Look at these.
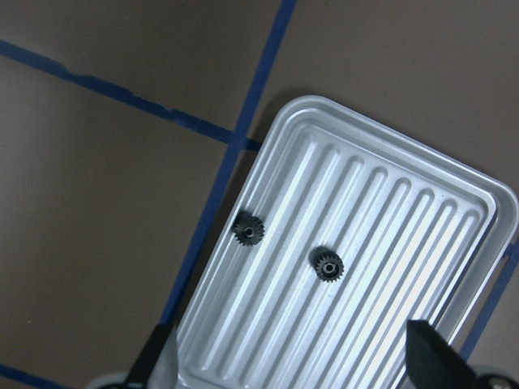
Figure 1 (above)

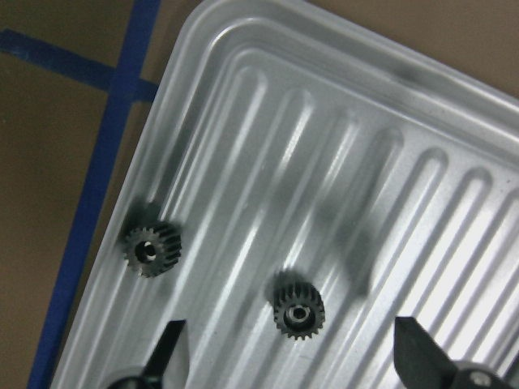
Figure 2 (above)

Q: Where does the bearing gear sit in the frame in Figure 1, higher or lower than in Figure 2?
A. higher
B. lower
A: A
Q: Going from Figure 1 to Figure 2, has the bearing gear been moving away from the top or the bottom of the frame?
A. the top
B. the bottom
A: A
